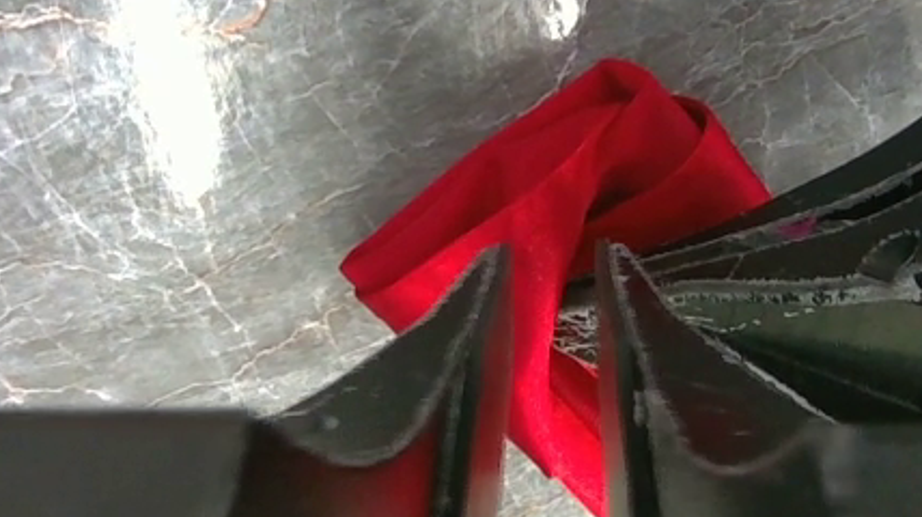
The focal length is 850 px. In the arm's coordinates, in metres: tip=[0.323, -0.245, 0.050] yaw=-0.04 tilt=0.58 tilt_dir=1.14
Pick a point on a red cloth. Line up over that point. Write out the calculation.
Red cloth: pixel (627, 162)
Spot straight below the gripper: (542, 245)
Error right in the picture ≈ 0.019 m
Error up in the picture ≈ 0.013 m
Picture right, in the arm's axes = (cos(yaw), sin(yaw)) = (cos(-0.04), sin(-0.04)) = (0.999, -0.040)
Picture up, in the arm's axes = (-sin(yaw), cos(yaw)) = (0.040, 0.999)
Move = error right · picture right + error up · picture up = 0.019 · (0.999, -0.040) + 0.013 · (0.040, 0.999) = (0.020, 0.012) m
Target = tip + move = (0.323, -0.245) + (0.020, 0.012) = (0.343, -0.233) m
Distance to move = √(0.020² + 0.012²) = 0.023 m
Lined up before moving (within 0.02 m)? 0.023 ≥ 0.02, so no
